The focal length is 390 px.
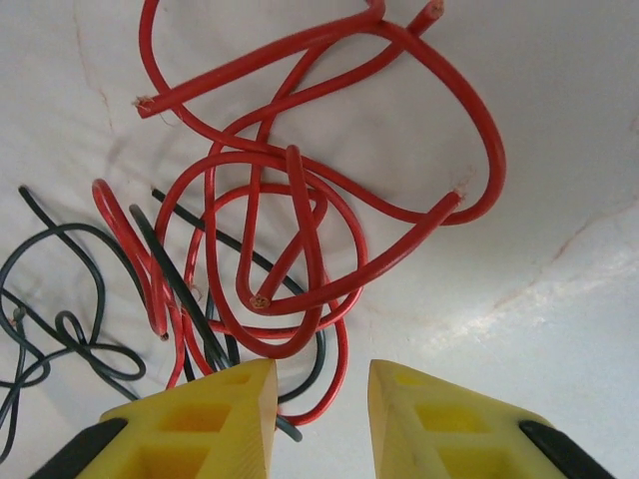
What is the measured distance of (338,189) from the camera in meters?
0.12

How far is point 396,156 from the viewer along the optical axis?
4.16 inches

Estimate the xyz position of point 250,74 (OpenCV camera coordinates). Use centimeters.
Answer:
(-2.0, -4.8, 11.4)

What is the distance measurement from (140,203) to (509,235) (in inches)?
5.21

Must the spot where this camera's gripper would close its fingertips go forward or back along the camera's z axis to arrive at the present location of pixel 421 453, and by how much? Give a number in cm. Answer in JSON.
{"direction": "back", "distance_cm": 3.8}

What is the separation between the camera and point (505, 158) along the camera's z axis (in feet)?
0.31

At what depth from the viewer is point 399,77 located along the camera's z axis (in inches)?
3.85

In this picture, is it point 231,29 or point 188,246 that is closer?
point 231,29

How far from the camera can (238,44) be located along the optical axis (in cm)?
11.2

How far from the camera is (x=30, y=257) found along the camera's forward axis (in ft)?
0.68

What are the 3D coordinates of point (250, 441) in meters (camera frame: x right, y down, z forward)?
(-0.011, 0.034, 0.065)

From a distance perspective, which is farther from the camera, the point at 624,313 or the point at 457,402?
the point at 624,313

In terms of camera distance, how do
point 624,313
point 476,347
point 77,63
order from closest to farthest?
point 624,313
point 476,347
point 77,63

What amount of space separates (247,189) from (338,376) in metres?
0.07

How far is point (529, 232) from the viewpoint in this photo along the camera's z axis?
100mm

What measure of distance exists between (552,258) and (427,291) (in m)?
0.03

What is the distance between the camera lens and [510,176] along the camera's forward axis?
96 mm

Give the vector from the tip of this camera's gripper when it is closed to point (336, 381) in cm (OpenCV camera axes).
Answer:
(0.6, 1.9, 5.0)

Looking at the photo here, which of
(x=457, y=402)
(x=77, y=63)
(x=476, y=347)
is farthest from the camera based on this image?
(x=77, y=63)

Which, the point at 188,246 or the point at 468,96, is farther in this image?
the point at 188,246

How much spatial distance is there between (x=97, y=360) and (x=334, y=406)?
13.9 cm

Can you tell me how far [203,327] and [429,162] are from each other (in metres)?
0.07

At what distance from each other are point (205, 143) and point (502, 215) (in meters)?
0.09

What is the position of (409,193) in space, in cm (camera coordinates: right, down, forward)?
(2.5, -1.3, 10.8)

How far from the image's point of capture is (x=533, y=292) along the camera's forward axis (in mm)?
105

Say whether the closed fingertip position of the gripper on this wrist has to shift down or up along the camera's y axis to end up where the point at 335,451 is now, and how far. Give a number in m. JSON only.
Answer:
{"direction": "down", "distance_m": 0.057}

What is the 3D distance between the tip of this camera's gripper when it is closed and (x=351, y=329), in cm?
4.3
